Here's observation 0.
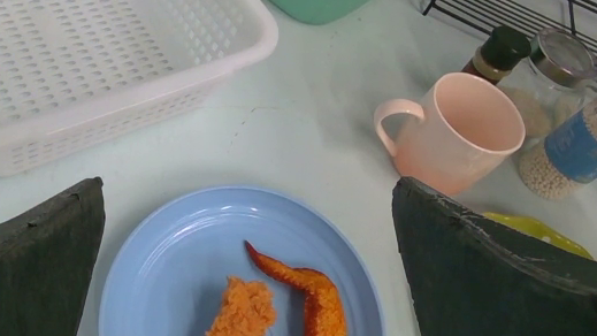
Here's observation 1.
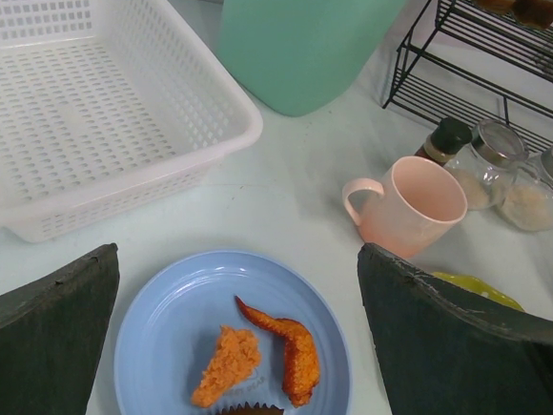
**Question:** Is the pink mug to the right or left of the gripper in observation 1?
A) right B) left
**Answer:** A

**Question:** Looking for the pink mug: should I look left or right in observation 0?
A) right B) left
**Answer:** A

